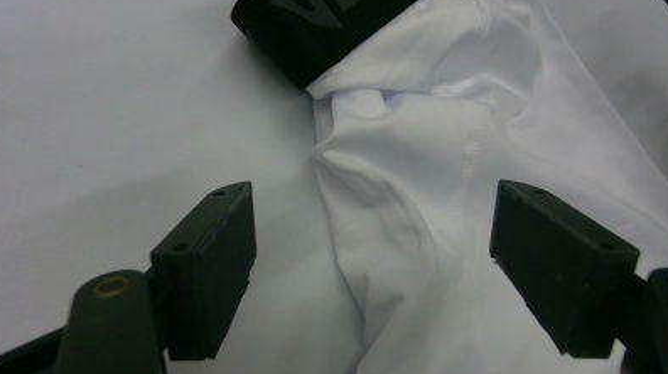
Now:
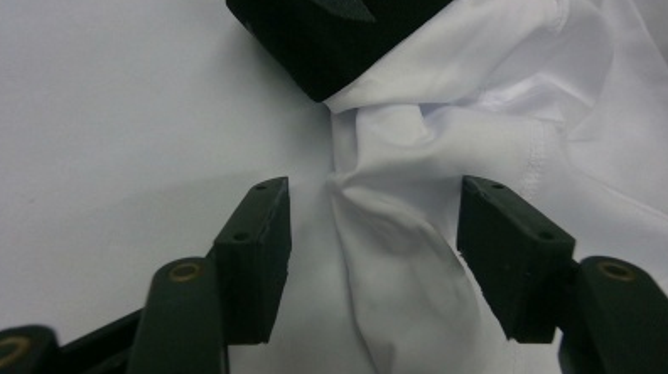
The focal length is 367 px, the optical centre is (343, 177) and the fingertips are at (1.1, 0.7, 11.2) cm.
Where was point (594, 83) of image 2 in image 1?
[525, 80]
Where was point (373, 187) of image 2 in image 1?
[347, 151]
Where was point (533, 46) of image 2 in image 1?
[467, 48]
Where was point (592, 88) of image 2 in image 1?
[524, 84]
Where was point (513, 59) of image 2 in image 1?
[452, 58]
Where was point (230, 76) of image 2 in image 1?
[232, 76]
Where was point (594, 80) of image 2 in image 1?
[524, 77]
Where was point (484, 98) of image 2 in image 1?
[437, 91]
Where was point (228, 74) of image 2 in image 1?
[230, 75]
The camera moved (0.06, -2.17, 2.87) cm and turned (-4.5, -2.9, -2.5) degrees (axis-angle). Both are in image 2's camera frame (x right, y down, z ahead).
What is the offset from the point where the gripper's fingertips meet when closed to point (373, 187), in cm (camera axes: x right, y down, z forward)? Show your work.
In image 1: (347, 151)
Lens distortion: small
Corrected for the turn = (347, 151) rotated by (4.5, 2.9, 2.5) degrees = (368, 122)
Parallax in y = 122 - 187 = -65 px
Pixels from centre = 122 - 177 = -55 px
Depth = (focal length · move down - pixels from centre · move ahead) / parallax = (367 · (-2.17) - (-55) · 2.87) / (-65) = (-796.39 - (-157.85)) / (-65) = -638.54 / (-65) = 9.8 cm
Right of the camera = (x - centre x) · depth / focal length = (373 - 343) · 9.8 / 367 = 0.8 cm
Down from the camera = (y - centre y) · depth / focal length = (187 - 177) · 9.8 / 367 = 0.3 cm
Offset = (right, down, depth) - fingertips = (0.8, 0.3, 9.8) - (1.1, 0.7, 11.2) = (-0.3, -0.4, -1.4) cm
Between the fingers? yes
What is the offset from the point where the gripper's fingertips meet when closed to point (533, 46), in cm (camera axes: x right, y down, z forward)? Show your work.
In image 1: (467, 48)
Lens distortion: small
Corrected for the turn = (467, 48) rotated by (4.5, 2.9, 2.5) degrees = (499, 18)
Parallax in x = 499 - 533 = -34 px
Pixels from centre = 499 - 343 = 156 px
Depth = (focal length · move right - pixels from centre · move ahead) / parallax = (367 · 0.06 - 156 · 2.87) / (-34) = (22.02 - 447.72) / (-34) = -425.7 / (-34) = 12.5 cm
Right of the camera = (x - centre x) · depth / focal length = (533 - 343) · 12.5 / 367 = 6.5 cm
Down from the camera = (y - centre y) · depth / focal length = (46 - 177) · 12.5 / 367 = -4.5 cm
Offset = (right, down, depth) - fingertips = (6.5, -4.5, 12.5) - (1.1, 0.7, 11.2) = (5.4, -5.2, 1.3) cm
Between the fingers? no
